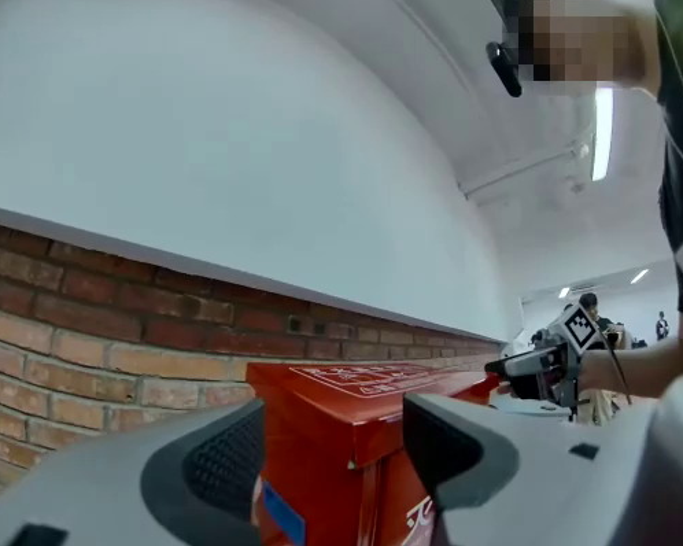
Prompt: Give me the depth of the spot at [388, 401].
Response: approximately 0.136 m

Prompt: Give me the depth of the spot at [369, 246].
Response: approximately 0.562 m

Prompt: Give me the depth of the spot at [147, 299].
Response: approximately 0.303 m

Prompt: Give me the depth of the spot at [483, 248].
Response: approximately 1.927 m

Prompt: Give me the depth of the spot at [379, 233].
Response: approximately 0.611 m

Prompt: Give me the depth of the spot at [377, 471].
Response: approximately 0.092 m

